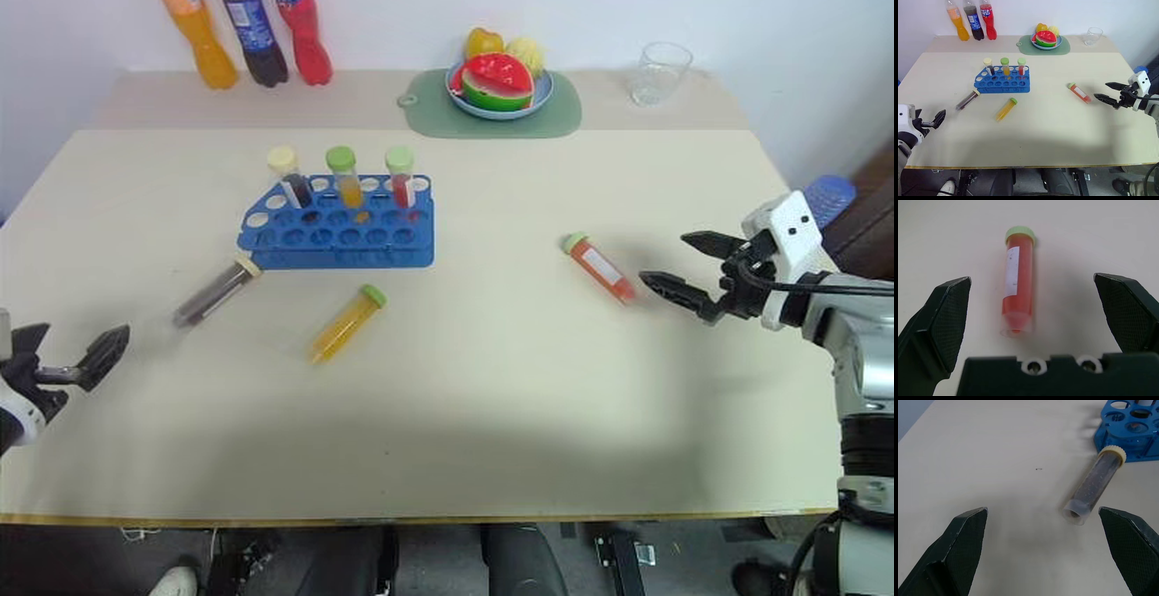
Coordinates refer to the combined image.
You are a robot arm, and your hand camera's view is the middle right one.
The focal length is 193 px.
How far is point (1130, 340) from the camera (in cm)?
7.2
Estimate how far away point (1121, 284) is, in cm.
7.7
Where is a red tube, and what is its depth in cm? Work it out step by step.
Pixel: (1020, 274)
Edge pixels: (1005, 279), (1032, 280)
Apparent size = sqrt((1032 - 1005)^2 + (280 - 279)^2) = 27 px
Actual size: about 2.4 cm
Distance from the camera = focal length * actual size / apparent size = 193 * 2.4 / 27 = 17.2 cm
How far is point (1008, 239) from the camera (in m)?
0.197
